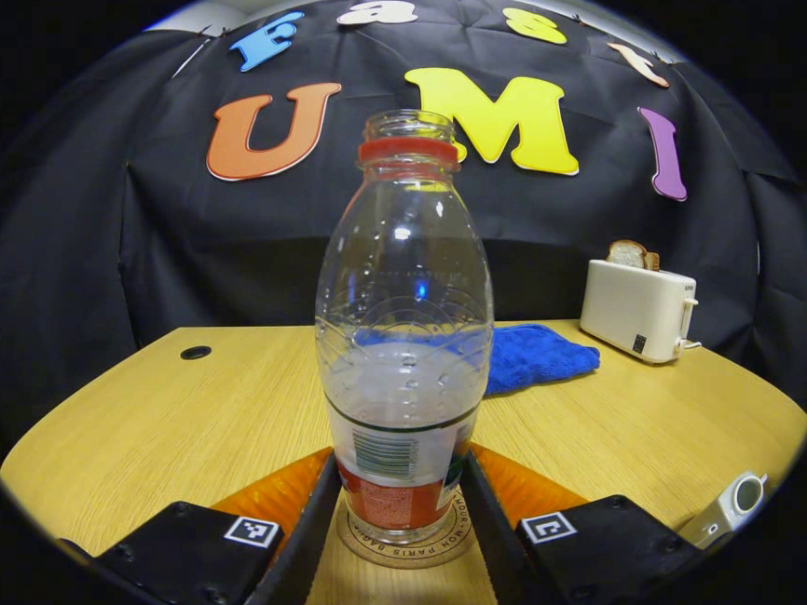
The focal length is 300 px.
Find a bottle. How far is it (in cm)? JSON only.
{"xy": [406, 320], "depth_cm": 8.0}
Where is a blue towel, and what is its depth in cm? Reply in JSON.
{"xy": [539, 357], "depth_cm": 33.1}
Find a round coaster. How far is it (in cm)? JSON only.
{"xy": [435, 550], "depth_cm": 12.4}
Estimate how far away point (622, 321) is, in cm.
37.3
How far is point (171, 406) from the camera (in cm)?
23.3
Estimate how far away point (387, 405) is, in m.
0.086
